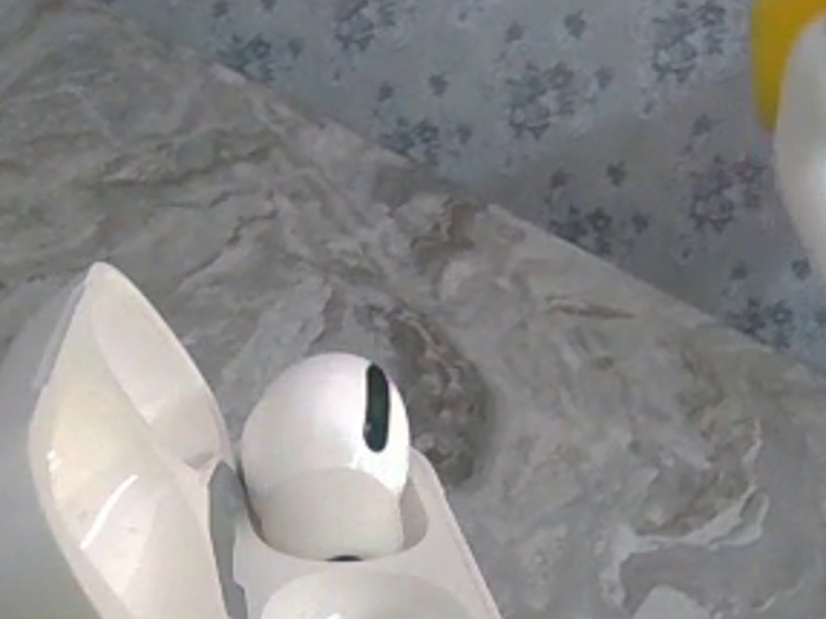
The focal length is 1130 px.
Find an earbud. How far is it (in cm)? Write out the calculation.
Position in the image: (326, 450)
Edge pixels: (240, 457), (407, 457)
Size in pixels = 407 - 240 = 167 px
Physical size ≈ 1.4 cm
Distance from the camera = focal length × physical size / size in pixels = 1130 × 1.4 / 167 = 9.5 cm
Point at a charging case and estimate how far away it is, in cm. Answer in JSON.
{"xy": [110, 614], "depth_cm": 5.8}
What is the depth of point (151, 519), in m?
0.072
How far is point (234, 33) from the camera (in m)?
0.696
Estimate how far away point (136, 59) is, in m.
0.587
